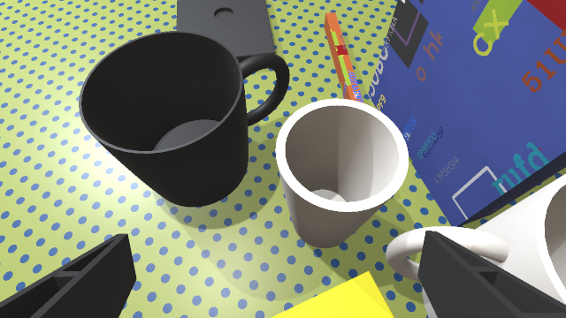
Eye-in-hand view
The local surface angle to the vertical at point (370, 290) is 90°.
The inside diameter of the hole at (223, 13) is 19 millimeters.
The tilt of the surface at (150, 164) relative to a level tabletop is 88°.
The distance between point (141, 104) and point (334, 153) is 141 millimeters.
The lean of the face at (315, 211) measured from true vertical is 4°.
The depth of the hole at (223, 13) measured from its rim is 4 millimeters.
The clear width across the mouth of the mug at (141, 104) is 87 millimeters.
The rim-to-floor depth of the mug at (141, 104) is 83 millimeters.
